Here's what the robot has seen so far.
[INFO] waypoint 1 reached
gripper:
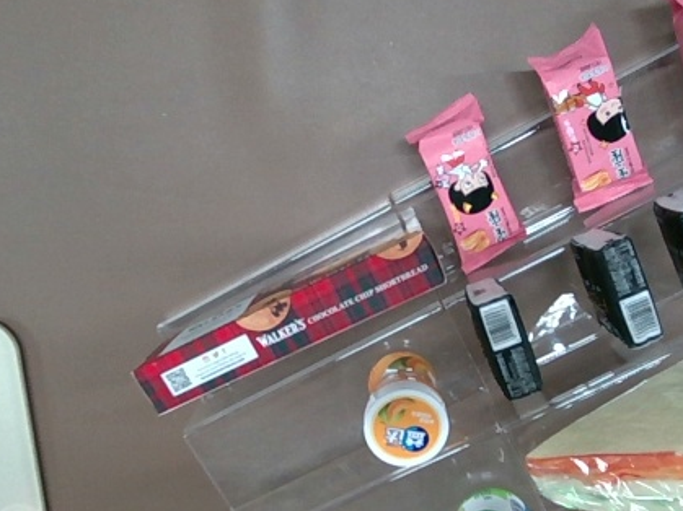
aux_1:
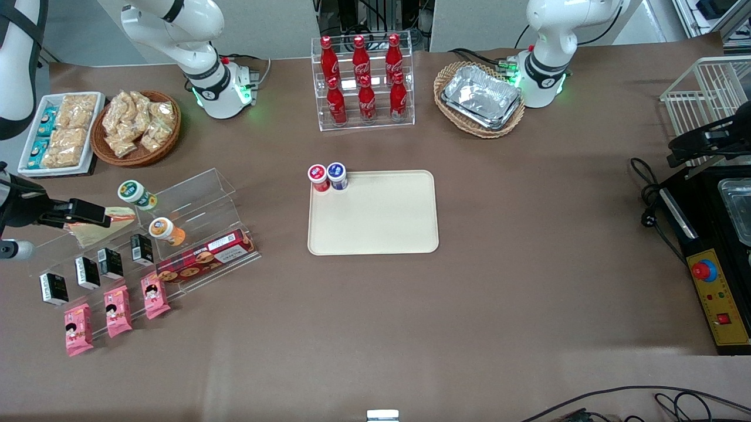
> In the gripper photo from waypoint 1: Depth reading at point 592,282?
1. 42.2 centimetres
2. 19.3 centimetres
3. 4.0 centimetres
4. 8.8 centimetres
1
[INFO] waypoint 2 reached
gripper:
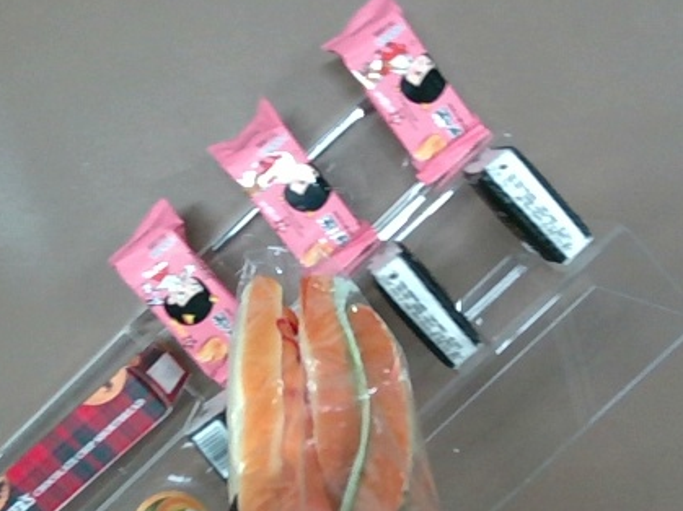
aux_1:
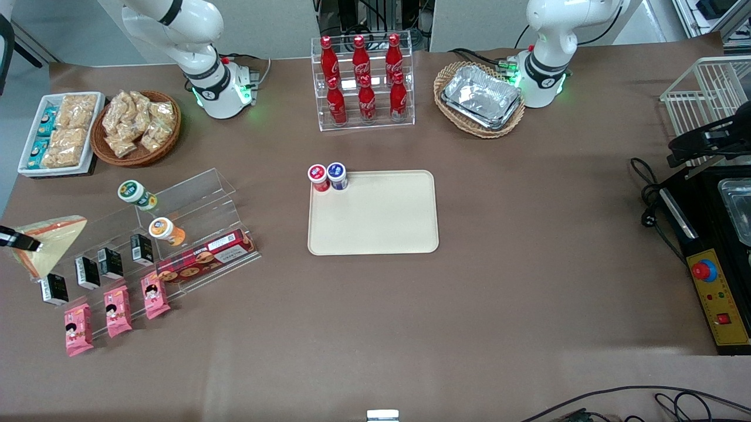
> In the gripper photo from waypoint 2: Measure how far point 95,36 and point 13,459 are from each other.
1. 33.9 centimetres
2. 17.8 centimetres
1
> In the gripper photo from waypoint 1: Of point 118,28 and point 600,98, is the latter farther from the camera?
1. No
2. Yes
1
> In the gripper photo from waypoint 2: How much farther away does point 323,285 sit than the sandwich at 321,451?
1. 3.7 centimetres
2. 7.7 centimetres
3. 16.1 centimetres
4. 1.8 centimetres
1
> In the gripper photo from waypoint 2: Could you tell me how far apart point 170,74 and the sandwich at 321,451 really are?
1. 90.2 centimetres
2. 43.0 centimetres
2
